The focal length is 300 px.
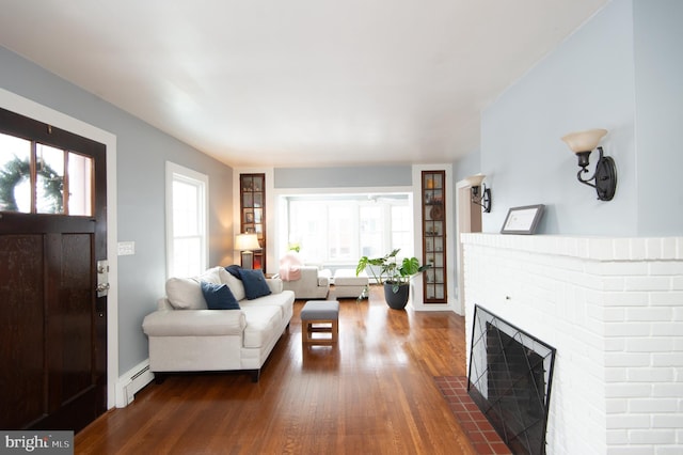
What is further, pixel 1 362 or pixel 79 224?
pixel 79 224

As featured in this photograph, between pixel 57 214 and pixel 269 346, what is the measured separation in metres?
2.01

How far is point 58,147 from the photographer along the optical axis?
1972 mm

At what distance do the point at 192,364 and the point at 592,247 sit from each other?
3009 millimetres

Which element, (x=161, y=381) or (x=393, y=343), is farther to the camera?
(x=393, y=343)

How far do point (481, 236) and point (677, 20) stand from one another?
1443 millimetres

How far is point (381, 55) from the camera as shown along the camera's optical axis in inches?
69.7

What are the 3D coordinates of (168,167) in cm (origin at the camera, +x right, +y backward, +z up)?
(-185, -319, 64)

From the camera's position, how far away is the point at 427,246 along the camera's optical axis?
5.06 metres

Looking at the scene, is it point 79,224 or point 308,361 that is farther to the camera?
point 308,361

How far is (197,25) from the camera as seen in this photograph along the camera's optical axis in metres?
1.50

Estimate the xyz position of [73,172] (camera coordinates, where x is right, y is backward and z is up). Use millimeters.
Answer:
(-1886, -2098, 386)

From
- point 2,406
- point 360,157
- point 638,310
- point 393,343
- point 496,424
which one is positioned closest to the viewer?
point 638,310

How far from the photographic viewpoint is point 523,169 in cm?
205

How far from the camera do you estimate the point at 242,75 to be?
1997 mm

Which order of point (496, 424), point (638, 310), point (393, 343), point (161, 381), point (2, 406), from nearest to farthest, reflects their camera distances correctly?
1. point (638, 310)
2. point (2, 406)
3. point (496, 424)
4. point (161, 381)
5. point (393, 343)

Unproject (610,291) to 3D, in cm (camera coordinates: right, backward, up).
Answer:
(113, -125, -27)

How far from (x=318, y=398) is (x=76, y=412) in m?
1.67

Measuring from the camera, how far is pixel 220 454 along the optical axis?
1.84 metres

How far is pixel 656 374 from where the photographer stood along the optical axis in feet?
4.13

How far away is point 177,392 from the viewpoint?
259 cm

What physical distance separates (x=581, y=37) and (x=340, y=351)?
3216mm

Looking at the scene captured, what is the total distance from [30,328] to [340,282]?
4389 millimetres
